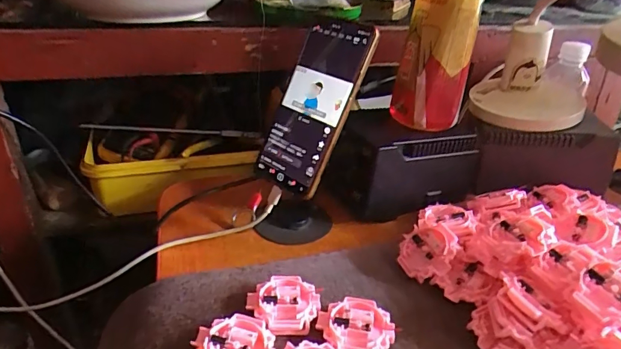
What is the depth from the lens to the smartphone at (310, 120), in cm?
41.0
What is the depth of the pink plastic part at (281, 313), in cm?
33.8
